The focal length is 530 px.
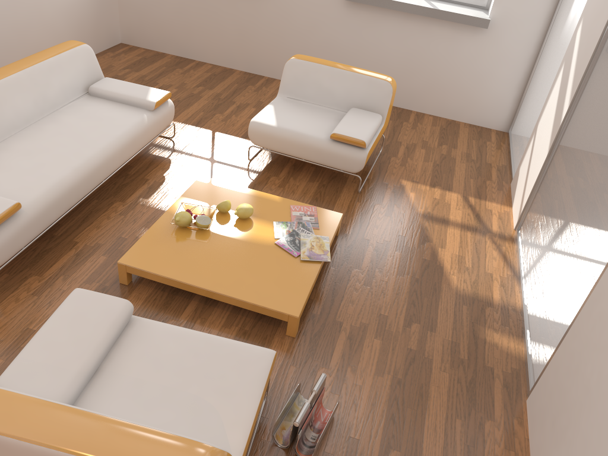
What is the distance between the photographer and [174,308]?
9.01 ft

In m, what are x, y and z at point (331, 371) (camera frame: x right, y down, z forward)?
(0.13, 0.69, 2.54)

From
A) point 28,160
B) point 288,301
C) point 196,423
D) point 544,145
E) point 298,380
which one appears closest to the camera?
point 196,423

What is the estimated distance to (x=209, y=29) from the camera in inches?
217

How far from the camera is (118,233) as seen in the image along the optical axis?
3183 millimetres

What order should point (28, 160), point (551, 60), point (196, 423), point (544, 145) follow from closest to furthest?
point (196, 423), point (28, 160), point (544, 145), point (551, 60)

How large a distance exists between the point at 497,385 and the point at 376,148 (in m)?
2.47

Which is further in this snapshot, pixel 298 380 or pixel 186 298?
pixel 186 298

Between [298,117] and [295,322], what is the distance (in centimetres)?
191

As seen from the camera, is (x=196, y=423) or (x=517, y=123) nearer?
(x=196, y=423)

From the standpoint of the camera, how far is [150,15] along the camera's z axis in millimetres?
5624

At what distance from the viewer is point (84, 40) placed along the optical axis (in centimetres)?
529

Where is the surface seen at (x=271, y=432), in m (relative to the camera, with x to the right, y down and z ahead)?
(-0.14, 0.87, 2.24)

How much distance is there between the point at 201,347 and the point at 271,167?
2.17 meters

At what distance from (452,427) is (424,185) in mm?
2171

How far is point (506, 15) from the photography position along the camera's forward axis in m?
4.67

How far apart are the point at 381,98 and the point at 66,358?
3.02 meters

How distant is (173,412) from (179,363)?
0.22 m

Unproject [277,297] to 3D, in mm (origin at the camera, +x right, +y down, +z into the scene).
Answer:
(-135, 354, 2693)

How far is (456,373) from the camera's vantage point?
2635mm

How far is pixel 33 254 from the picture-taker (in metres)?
2.94

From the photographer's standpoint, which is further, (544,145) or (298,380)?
(544,145)

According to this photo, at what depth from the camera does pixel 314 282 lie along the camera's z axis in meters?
2.85
